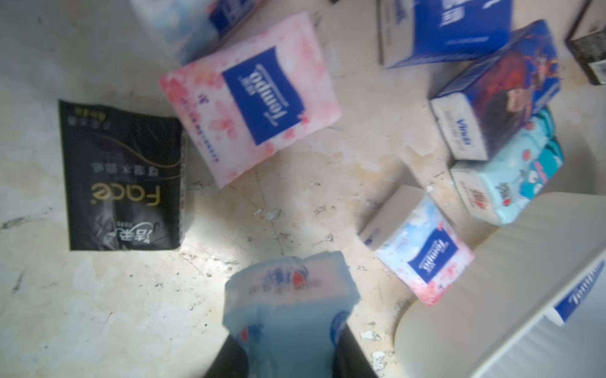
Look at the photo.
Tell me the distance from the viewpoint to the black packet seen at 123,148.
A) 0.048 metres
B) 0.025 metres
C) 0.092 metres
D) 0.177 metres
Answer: C
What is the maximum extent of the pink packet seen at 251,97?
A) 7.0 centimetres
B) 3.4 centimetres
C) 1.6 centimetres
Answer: A
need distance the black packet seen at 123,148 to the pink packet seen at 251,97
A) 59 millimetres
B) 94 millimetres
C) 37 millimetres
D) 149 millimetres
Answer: A
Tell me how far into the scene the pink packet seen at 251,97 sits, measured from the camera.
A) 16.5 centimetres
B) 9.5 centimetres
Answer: B
